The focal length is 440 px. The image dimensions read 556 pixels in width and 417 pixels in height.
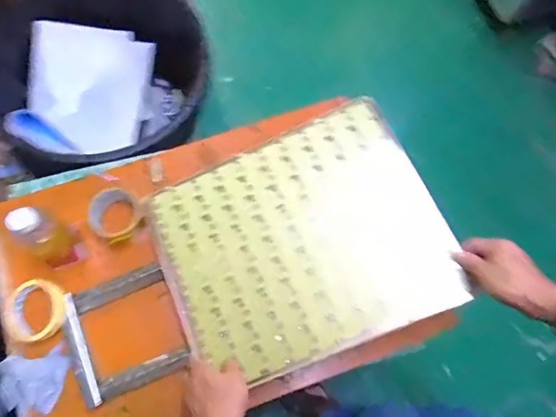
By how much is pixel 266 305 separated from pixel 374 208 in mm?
220

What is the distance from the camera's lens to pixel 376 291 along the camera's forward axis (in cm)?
65.2

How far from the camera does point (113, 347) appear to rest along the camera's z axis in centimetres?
67.7

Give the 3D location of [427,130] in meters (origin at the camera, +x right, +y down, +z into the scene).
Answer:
(0.739, -0.385, 2.235)

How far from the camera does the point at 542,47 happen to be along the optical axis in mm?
1774

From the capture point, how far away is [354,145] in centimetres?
69.0

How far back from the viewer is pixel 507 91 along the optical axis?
181.8 cm

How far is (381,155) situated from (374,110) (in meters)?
0.08

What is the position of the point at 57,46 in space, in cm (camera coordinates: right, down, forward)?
(-53.3, -39.2, 101.3)

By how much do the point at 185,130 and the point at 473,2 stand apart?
1.41 metres

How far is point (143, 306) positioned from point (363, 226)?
37.7 centimetres

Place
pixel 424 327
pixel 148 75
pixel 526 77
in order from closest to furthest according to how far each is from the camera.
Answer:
pixel 424 327, pixel 148 75, pixel 526 77

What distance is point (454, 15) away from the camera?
1.87 metres

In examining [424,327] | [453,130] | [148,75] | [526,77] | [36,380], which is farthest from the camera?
[453,130]

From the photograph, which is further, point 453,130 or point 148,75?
point 453,130

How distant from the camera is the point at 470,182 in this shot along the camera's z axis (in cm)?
212.7

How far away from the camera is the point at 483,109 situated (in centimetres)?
195.9

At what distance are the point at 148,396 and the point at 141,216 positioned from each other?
299 millimetres

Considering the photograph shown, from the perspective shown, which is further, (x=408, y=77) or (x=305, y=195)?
(x=408, y=77)

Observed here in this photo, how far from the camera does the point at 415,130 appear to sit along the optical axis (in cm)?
228.2

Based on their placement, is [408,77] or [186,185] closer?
[186,185]

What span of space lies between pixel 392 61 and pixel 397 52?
0.153ft

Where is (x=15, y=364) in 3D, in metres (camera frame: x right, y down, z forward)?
(-0.397, 0.238, 0.631)
